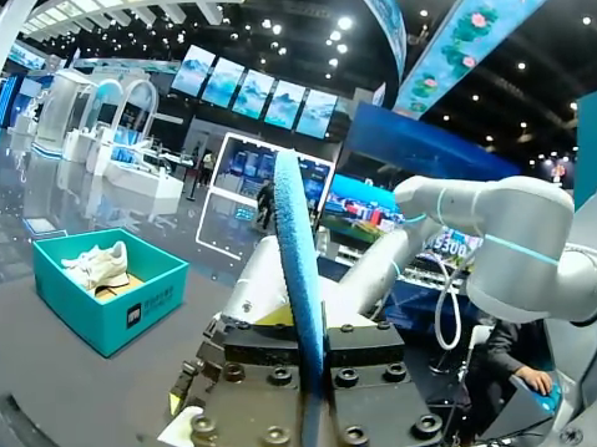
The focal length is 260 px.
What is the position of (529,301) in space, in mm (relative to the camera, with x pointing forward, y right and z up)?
(206, 259, -99)

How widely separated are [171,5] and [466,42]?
606.6cm

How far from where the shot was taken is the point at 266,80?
6011 millimetres

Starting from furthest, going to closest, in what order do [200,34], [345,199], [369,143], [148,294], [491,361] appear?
[200,34] > [345,199] > [369,143] > [491,361] > [148,294]

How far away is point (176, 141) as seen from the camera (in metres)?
5.922

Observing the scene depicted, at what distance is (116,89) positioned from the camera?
4.242m

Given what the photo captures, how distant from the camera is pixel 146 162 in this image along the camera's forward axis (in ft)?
16.369

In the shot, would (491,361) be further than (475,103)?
No

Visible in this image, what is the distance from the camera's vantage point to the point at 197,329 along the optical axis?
655mm

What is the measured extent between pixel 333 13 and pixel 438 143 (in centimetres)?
358.2

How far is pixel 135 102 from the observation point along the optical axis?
15.310 ft

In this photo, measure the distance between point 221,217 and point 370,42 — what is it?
4.895 m

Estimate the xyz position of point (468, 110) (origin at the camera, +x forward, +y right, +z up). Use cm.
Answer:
(460.0, 374.5, 250.1)

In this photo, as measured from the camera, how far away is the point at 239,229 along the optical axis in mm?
5480

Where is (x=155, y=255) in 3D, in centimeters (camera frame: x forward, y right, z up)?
(73.4, -44.8, -10.7)

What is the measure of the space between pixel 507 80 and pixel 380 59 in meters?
2.677

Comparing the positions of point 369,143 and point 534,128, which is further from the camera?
point 534,128

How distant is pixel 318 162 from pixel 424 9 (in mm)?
4010

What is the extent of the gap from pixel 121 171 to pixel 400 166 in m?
5.163

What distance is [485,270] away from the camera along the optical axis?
0.267m

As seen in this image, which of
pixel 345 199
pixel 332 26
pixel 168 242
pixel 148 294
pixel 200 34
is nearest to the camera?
pixel 148 294

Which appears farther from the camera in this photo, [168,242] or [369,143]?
[168,242]

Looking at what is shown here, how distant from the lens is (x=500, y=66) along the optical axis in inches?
117.76
